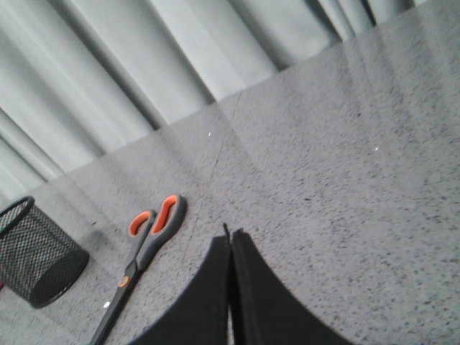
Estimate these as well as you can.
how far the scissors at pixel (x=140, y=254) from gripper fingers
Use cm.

25.7 centimetres

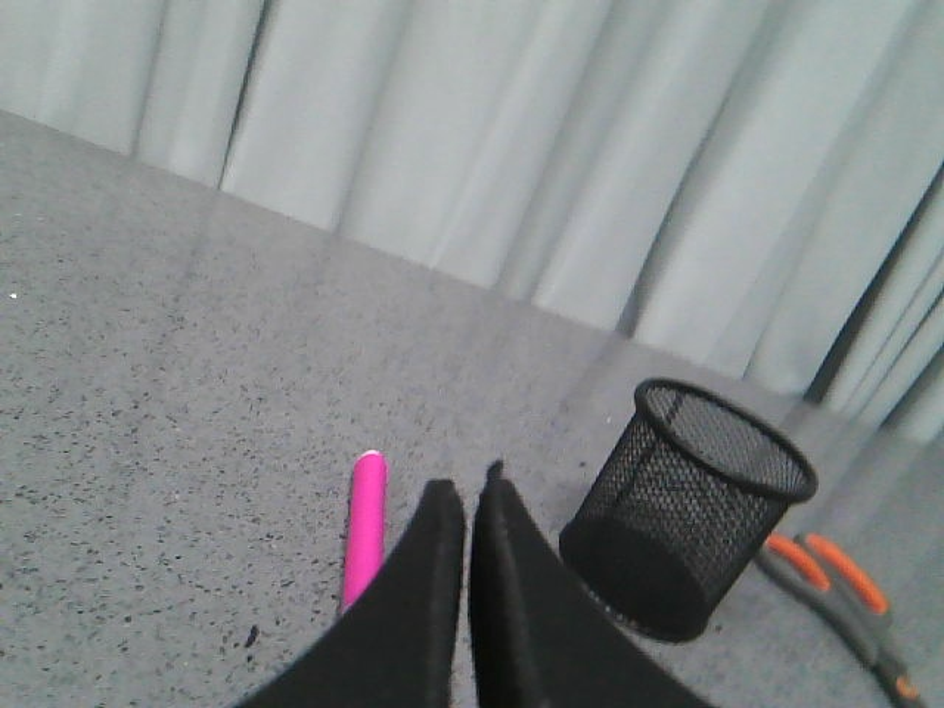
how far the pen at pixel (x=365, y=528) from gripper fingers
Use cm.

20.6 centimetres

